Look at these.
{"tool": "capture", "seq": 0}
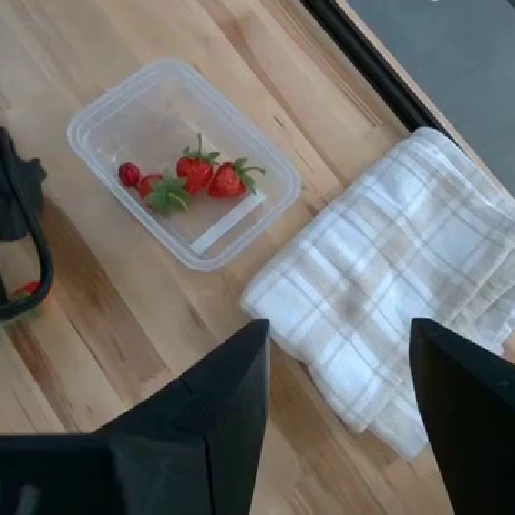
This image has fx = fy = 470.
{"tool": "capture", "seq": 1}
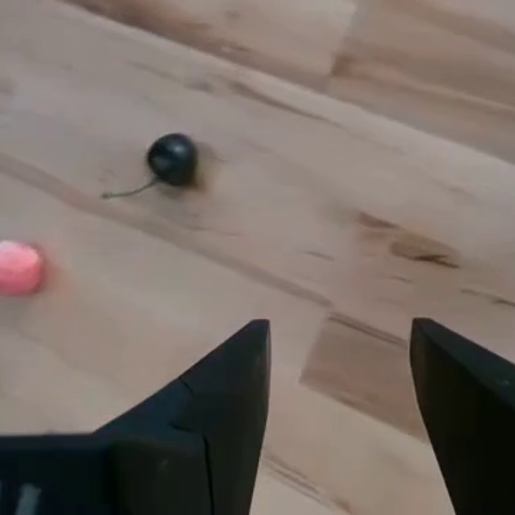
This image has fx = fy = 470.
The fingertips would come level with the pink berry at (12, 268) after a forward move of 126 millimetres.
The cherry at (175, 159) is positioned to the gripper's left.
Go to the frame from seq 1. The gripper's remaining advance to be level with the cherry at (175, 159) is 124 millimetres.
